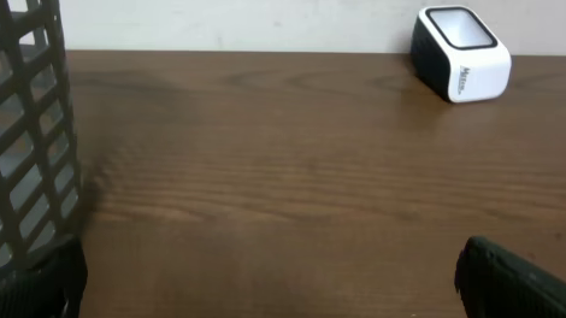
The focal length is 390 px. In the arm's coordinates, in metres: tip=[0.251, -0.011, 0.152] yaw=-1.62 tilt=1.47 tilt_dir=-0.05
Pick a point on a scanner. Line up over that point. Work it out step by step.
Scanner: pixel (463, 70)
Where the gripper would land: below the image
Error right in the image: about 0.231 m
Error up in the image: about 0.353 m
Image right, in the arm's axes = (cos(yaw), sin(yaw)) = (cos(-1.62), sin(-1.62)) = (-0.049, -0.999)
Image up, in the arm's axes = (-sin(yaw), cos(yaw)) = (0.999, -0.049)
Move = error right * image right + error up * image up = 0.231 * (-0.049, -0.999) + 0.353 * (0.999, -0.049) = (0.341, -0.248) m
Goal = tip + move = (0.251, -0.011) + (0.341, -0.248) = (0.592, -0.259) m
Distance to move = sqrt(0.341^2 + (-0.248)^2) = 0.422 m
Lined up before moving (within 0.02 m)? 0.422 >= 0.02, so no
